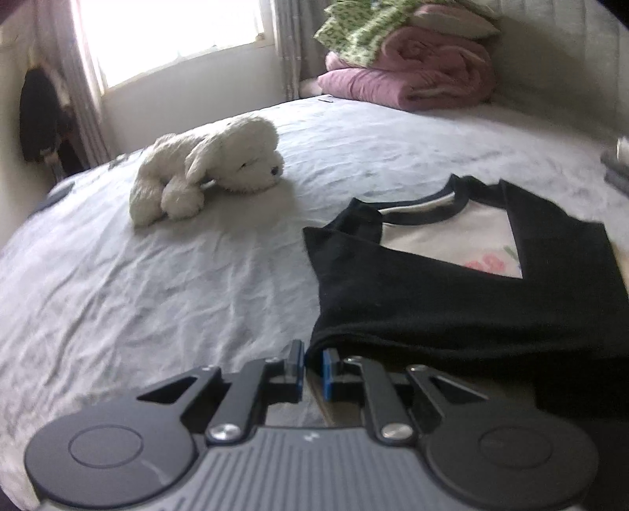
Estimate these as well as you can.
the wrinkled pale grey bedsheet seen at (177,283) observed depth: 28.9 cm
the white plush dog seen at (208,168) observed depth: 39.1 cm
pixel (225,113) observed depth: 197.9 cm
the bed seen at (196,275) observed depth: 29.4 cm
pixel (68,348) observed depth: 23.1 cm
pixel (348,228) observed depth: 30.0 cm
